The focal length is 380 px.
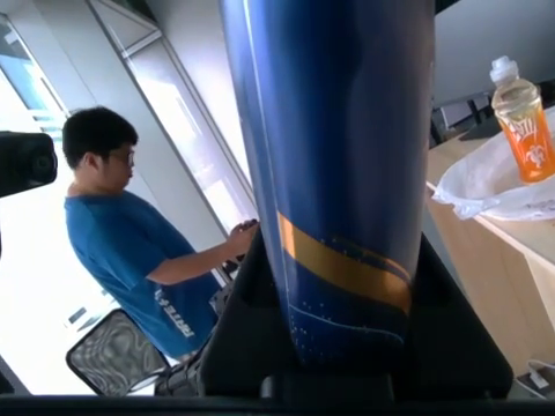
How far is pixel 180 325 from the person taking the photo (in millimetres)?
1439

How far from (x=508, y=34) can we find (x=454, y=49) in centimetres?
25.4

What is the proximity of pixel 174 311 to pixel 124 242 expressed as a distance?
31.4 cm

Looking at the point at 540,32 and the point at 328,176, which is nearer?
the point at 328,176

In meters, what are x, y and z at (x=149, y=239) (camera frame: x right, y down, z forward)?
(-0.449, 0.114, 1.389)

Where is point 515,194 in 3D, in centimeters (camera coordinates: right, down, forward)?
(33.1, -1.8, 50.3)

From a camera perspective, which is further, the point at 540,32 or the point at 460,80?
the point at 460,80

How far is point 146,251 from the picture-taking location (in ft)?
4.425

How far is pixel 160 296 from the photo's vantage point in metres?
1.397

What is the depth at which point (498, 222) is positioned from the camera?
1.854 ft

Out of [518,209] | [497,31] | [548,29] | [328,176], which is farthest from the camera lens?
[497,31]

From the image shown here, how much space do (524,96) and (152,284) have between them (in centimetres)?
124.3

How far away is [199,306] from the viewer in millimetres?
1466

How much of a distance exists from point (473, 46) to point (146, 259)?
1239mm

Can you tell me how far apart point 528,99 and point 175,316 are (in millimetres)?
1286

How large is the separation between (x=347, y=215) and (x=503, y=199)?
0.550 meters

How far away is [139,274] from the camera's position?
1.329 metres

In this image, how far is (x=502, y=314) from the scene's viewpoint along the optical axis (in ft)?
3.628

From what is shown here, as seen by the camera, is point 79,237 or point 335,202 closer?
point 335,202

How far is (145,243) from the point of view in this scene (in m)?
1.356

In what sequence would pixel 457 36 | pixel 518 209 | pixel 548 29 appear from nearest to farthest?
1. pixel 518 209
2. pixel 548 29
3. pixel 457 36

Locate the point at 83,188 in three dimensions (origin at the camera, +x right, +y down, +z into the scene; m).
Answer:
(-0.649, -0.064, 1.336)

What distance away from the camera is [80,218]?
1283 millimetres
